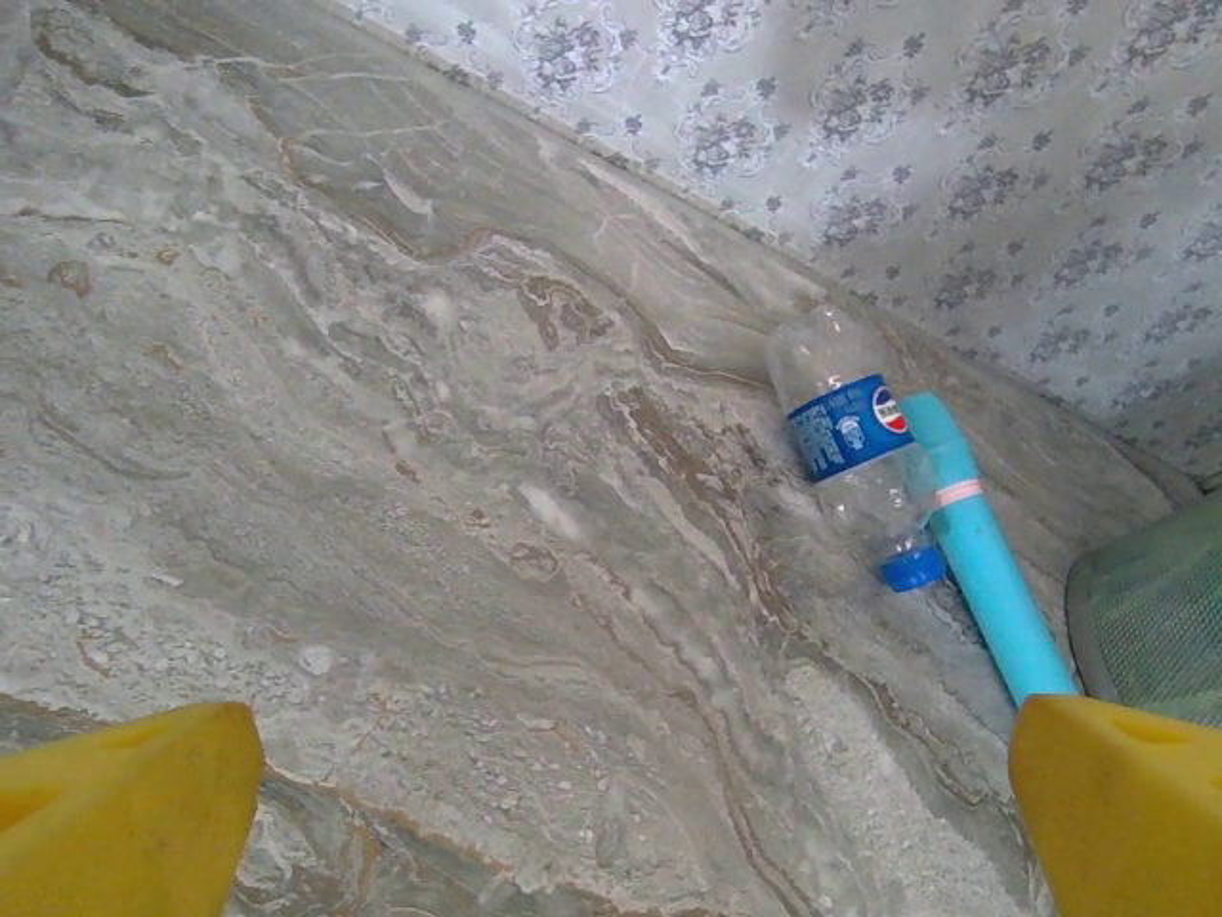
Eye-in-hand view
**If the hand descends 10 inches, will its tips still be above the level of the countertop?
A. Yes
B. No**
B

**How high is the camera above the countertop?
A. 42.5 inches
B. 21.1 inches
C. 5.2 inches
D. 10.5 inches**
D

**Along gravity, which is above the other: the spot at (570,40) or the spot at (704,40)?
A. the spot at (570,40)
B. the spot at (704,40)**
B

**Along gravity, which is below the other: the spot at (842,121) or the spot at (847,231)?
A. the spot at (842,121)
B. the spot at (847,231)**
B

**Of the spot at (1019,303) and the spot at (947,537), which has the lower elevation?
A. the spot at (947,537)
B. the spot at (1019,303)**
A

